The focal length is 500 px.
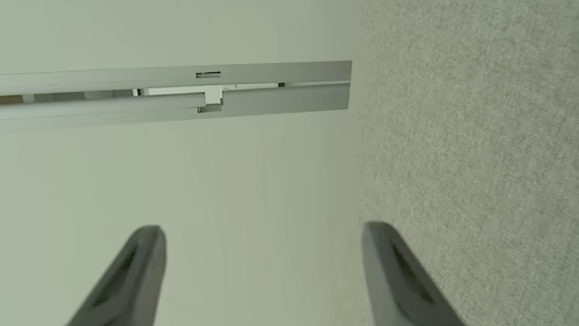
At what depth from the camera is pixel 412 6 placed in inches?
11.36

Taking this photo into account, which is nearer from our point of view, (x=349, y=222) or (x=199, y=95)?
(x=349, y=222)

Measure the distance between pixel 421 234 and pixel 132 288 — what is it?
221 millimetres

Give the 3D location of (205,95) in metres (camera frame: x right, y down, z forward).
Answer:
(-0.125, -0.099, 0.744)

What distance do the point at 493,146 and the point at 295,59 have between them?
554 millimetres

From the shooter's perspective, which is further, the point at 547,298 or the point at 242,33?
the point at 242,33

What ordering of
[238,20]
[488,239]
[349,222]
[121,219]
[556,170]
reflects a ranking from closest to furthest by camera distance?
[556,170], [488,239], [349,222], [238,20], [121,219]

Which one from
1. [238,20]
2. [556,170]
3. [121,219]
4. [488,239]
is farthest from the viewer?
[121,219]

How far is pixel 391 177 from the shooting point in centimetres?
32.2

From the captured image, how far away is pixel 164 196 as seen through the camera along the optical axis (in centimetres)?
80.6

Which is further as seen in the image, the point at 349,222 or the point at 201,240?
the point at 201,240

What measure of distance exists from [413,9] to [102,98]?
0.556 meters

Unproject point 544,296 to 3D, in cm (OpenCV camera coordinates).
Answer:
(9.4, 4.9, 18.8)

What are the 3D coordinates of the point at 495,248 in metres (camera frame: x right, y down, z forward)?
(0.086, 0.036, 0.215)

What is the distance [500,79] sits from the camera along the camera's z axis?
0.211 meters

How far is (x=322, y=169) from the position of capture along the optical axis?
0.833 meters

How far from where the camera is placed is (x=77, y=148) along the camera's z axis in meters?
0.740

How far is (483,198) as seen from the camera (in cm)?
22.4

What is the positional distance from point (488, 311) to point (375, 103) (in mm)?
172

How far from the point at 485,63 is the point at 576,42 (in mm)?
51

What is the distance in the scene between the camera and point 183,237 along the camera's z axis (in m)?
0.849

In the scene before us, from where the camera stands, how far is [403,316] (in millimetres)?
84
